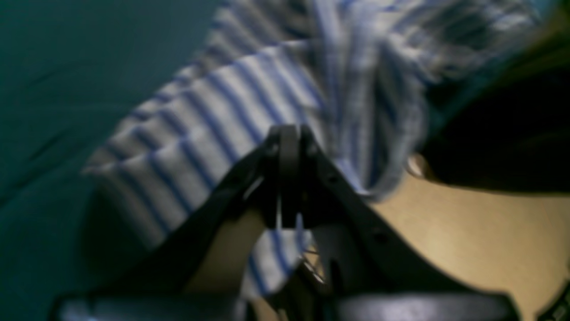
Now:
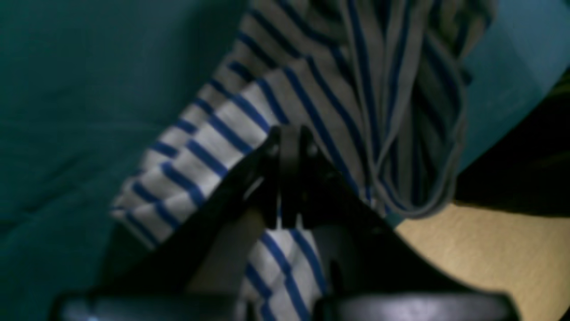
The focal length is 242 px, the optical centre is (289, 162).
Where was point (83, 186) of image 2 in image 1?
[65, 166]
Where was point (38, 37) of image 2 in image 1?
[11, 24]
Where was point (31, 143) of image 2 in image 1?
[11, 127]
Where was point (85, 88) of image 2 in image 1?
[61, 72]
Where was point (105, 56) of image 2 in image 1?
[79, 40]
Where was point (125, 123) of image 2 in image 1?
[103, 105]
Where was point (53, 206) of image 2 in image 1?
[36, 186]
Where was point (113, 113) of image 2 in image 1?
[90, 96]
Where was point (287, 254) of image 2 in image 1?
hidden
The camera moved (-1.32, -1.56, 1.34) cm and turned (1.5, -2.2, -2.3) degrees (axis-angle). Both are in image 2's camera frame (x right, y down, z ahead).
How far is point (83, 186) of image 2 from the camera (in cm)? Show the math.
Match in image 1: (65, 166)
Lens distortion: small
With the camera's turn undone = (65, 166) rotated by (-1.5, 2.2, 2.3) degrees = (82, 164)
Parallax in y = 164 - 186 = -22 px
Pixels from centre = 164 - 162 = 2 px
Depth = (focal length * move down - pixels from centre * move ahead) / parallax = (242 * (-1.56) - 2 * 1.34) / (-22) = (-377.52 - 2.68) / (-22) = -380.2 / (-22) = 17.3 cm
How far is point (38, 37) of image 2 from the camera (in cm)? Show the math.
Match in image 1: (11, 24)
Lens distortion: too large to triangulate
Estimated depth ≈ 17.2 cm
